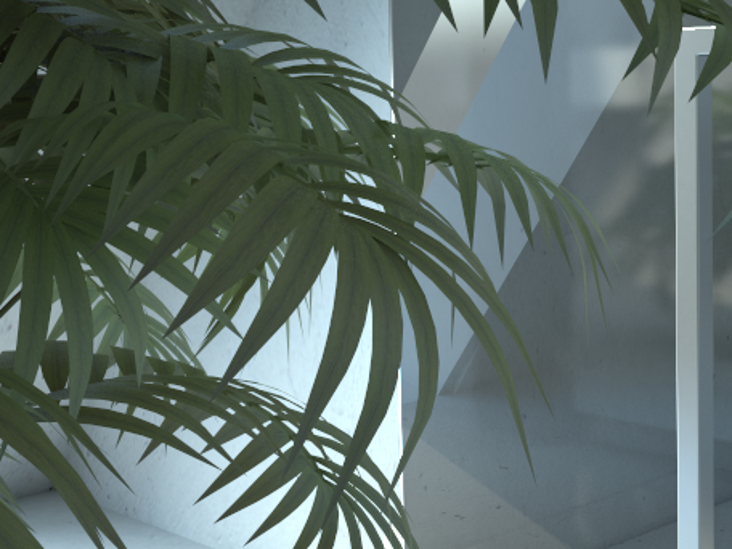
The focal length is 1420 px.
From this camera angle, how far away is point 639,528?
1823 millimetres

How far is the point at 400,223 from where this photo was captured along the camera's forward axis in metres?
0.41

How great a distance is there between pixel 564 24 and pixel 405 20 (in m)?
0.29

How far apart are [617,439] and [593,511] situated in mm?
111

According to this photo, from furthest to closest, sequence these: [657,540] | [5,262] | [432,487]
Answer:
[432,487], [657,540], [5,262]

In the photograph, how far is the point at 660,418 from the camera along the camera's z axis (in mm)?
1778

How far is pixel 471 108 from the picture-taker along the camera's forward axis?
195 cm

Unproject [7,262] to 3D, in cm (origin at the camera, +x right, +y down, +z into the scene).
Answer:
(-12, 0, 50)

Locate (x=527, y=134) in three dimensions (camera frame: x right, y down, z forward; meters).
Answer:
(0.21, -0.19, 1.88)

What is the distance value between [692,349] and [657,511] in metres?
0.31

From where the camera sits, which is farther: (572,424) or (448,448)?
(448,448)

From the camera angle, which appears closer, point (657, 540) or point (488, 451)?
point (657, 540)

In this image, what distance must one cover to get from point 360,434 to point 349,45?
1793 mm

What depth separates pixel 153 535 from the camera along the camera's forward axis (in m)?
2.61

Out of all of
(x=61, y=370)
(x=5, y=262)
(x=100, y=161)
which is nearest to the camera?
(x=100, y=161)

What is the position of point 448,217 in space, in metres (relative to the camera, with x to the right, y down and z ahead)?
(0.12, -0.08, 2.01)

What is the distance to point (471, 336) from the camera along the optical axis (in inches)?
78.9

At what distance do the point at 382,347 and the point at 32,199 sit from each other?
0.66ft

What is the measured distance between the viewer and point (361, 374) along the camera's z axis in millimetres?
2186

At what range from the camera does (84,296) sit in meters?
0.51

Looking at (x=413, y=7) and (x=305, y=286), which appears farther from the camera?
(x=413, y=7)

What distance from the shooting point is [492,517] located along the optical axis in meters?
2.01

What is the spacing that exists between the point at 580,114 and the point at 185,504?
3.77 feet
